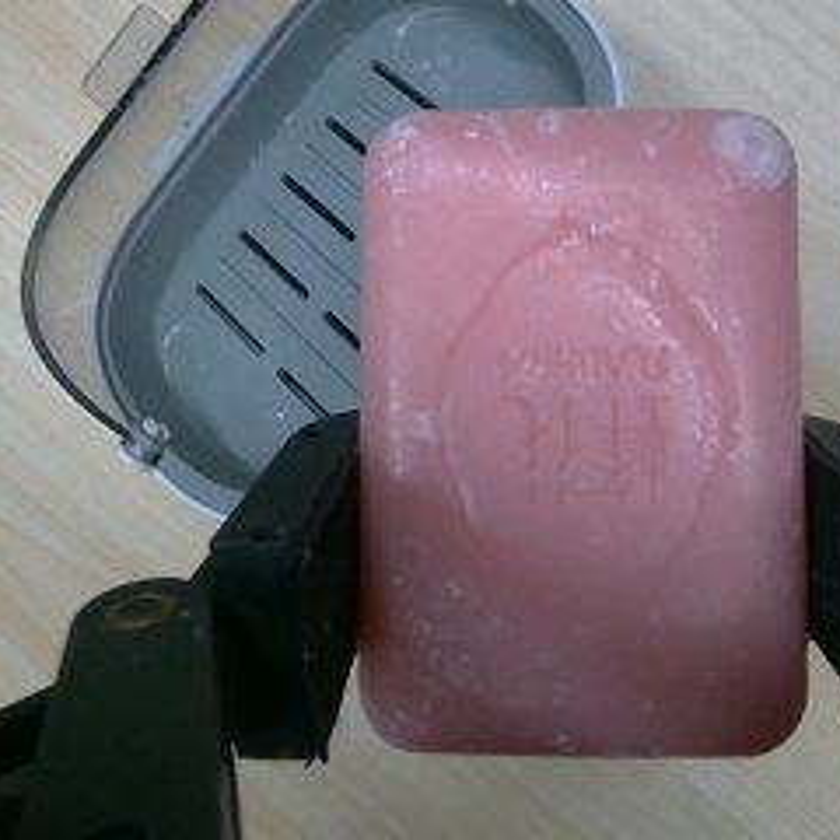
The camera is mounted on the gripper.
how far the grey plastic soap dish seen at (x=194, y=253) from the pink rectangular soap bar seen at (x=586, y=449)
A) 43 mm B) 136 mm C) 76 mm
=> B)
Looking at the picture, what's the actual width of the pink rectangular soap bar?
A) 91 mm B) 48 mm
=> B)
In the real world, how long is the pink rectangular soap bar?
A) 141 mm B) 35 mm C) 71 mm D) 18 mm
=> C)
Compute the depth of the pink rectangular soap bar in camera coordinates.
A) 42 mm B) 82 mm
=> B)
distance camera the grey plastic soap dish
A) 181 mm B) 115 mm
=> A)
